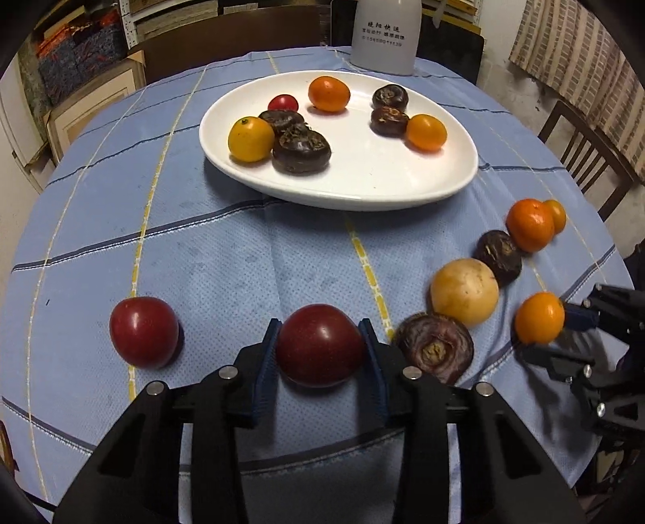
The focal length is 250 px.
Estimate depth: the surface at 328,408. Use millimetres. 108 mm.
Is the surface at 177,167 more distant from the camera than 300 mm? Nope.
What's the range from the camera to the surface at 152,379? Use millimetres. 108 mm.
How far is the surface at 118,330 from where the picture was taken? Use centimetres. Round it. 9 cm.
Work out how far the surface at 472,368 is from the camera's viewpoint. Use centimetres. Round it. 12 cm.
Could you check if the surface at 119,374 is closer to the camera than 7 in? Yep.
